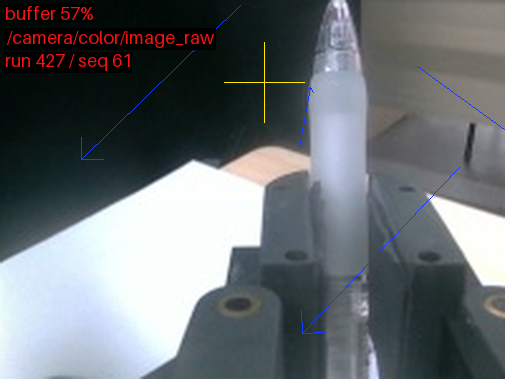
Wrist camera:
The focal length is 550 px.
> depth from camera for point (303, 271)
Approximately 0.07m.
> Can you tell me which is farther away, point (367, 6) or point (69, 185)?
Looks like point (367, 6).
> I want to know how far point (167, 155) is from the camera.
Maybe 1.33m.
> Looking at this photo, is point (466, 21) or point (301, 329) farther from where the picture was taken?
Point (466, 21) lies farther out.
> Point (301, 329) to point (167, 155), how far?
It's about 1.27m.
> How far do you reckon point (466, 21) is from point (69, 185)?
The distance is about 1.05m.
